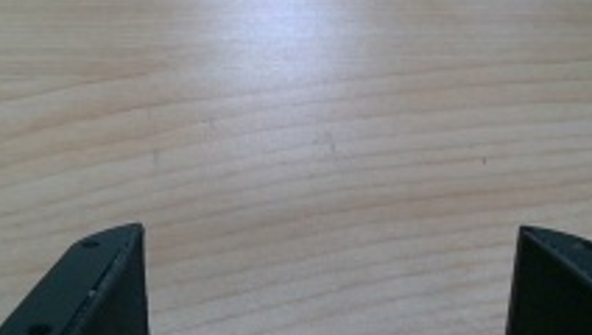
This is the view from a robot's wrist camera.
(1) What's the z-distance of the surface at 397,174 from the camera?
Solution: 15.7 cm
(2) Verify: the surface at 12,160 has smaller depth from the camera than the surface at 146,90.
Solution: yes
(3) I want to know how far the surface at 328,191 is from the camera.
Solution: 15.0 cm
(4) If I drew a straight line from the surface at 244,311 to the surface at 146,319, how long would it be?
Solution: 2.4 cm
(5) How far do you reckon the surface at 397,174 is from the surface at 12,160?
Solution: 9.5 cm
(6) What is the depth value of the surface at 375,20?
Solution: 20.3 cm
